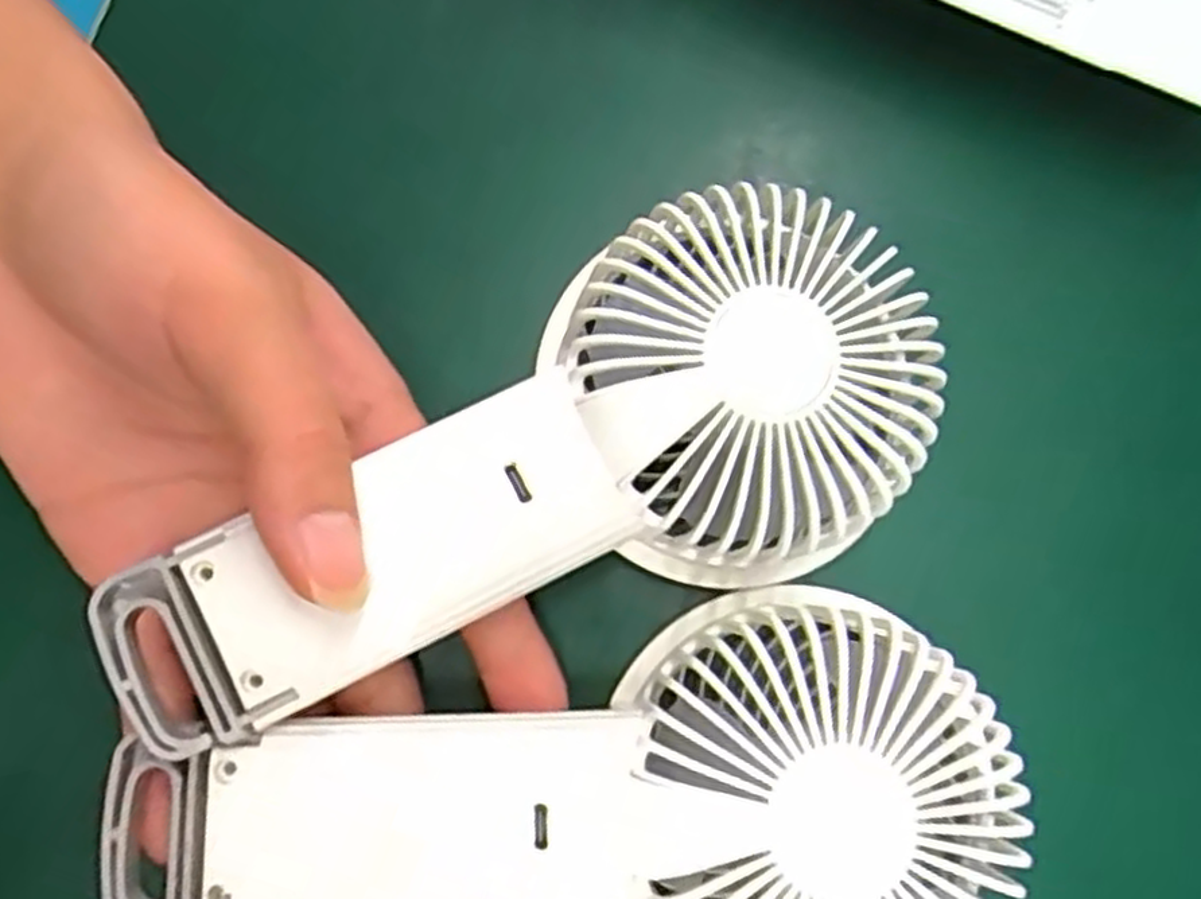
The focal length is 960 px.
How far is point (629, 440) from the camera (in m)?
0.18
